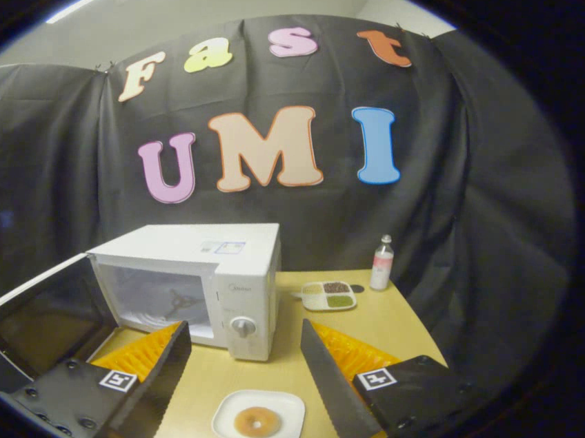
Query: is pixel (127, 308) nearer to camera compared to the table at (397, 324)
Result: Yes
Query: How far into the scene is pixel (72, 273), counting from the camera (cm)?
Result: 26.1
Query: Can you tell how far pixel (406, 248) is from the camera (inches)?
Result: 30.7
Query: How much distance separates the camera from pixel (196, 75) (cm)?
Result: 63.5
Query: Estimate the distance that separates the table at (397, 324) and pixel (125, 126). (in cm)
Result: 125.7
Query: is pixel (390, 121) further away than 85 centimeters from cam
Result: No
